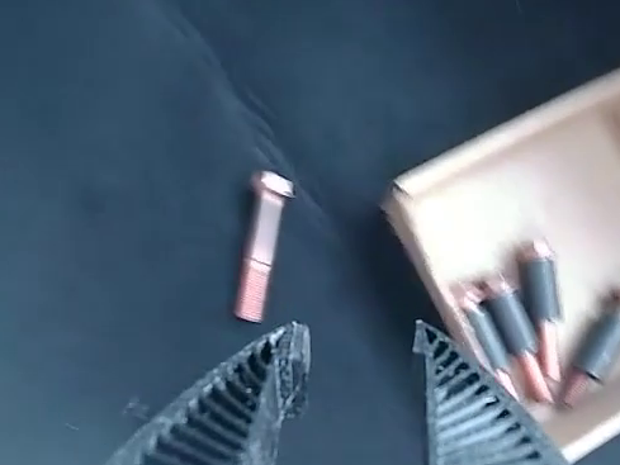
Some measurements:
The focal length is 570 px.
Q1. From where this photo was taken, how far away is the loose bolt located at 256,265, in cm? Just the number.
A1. 30.8

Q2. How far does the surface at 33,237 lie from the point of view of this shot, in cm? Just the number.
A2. 30.4

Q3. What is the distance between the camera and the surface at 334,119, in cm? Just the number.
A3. 32.6

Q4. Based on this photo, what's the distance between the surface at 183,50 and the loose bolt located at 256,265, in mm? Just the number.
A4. 127

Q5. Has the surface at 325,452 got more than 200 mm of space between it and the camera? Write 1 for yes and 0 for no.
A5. 1

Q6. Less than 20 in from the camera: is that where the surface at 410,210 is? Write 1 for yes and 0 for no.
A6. 1

